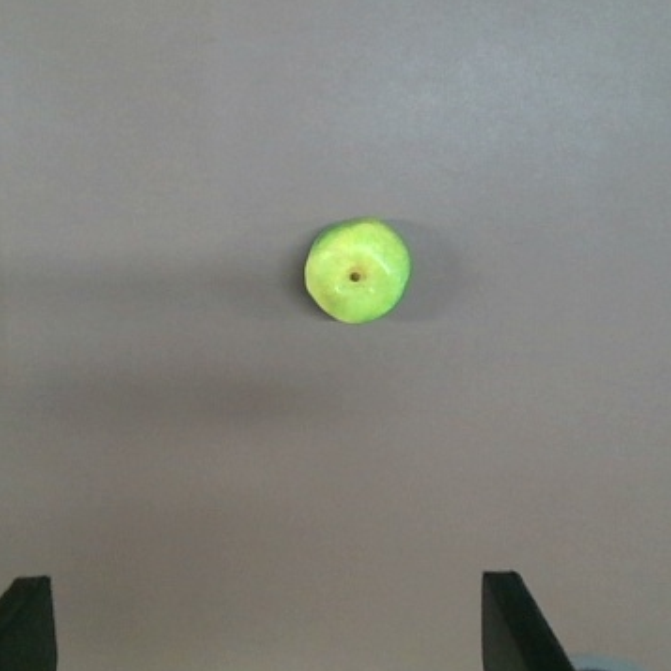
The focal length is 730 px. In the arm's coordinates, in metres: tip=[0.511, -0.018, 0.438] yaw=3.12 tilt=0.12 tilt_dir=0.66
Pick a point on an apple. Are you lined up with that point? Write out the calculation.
Apple: at (359, 264)
Where the gripper would land: (344, 306)
Offset right in the image: about 0.011 m
Offset up in the image: about 0.032 m
Image right, in the arm's axes = (cos(yaw), sin(yaw)) = (cos(3.12), sin(3.12)) = (-1.000, 0.022)
Image up, in the arm's axes = (-sin(yaw), cos(yaw)) = (-0.022, -1.000)
Move = offset right * image right + offset up * image up = 0.011 * (-1.000, 0.022) + 0.032 * (-0.022, -1.000) = (-0.012, -0.032) m
Target = tip + move = (0.511, -0.018) + (-0.012, -0.032) = (0.499, -0.050) m
Length of the move = sqrt((-0.012)^2 + (-0.032)^2) = 0.034 m
Lined up (within 0.02 m)? 0.034 >= 0.02, so no
